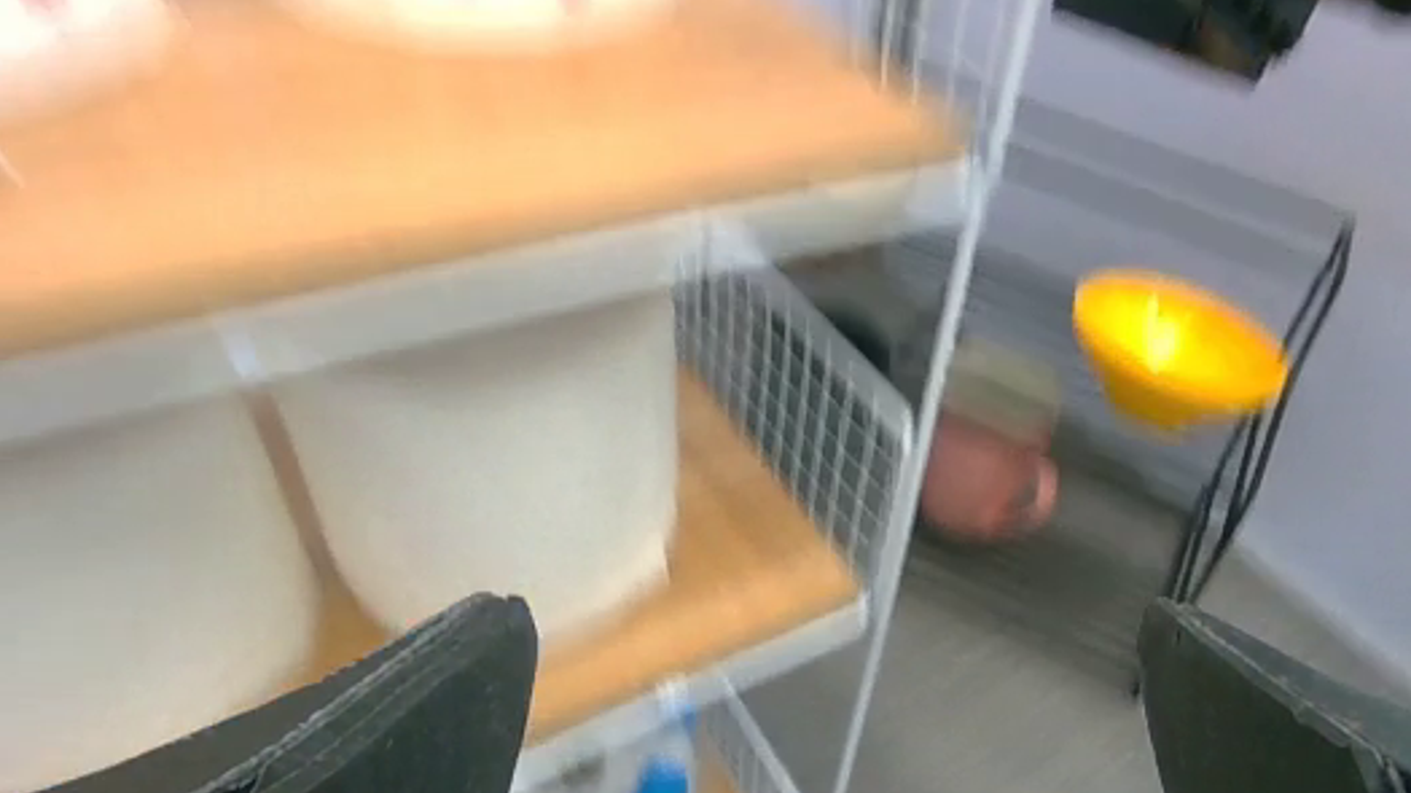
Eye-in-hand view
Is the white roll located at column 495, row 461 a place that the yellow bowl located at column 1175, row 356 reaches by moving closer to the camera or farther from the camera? closer
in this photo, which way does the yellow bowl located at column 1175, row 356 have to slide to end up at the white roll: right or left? left
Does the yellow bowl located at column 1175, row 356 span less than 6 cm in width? no
